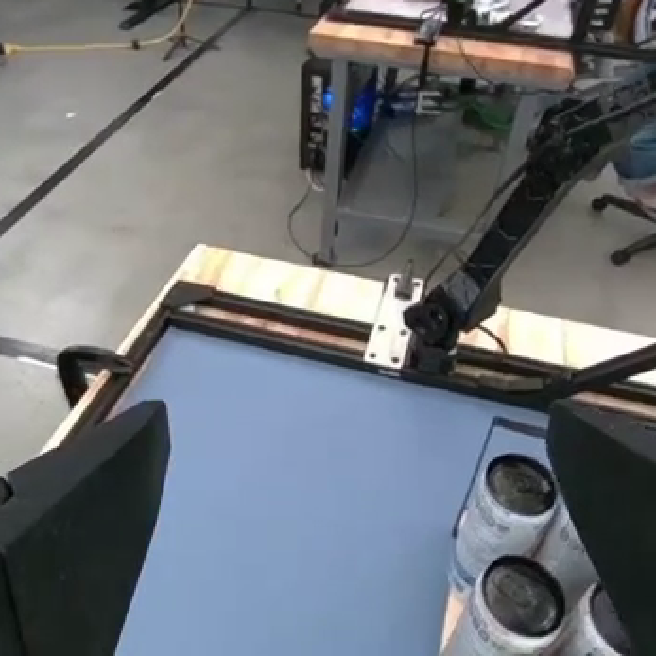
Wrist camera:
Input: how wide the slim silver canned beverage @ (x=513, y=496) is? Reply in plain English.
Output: Looks like 5.5 cm.
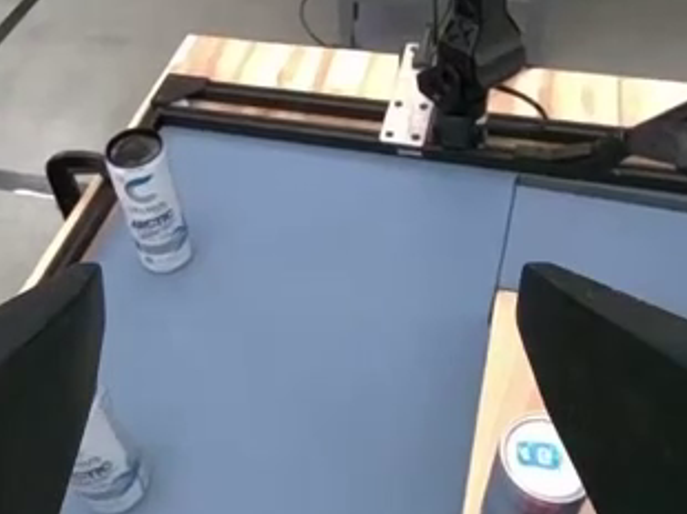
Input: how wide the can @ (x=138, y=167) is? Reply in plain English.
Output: Looks like 5.2 cm.
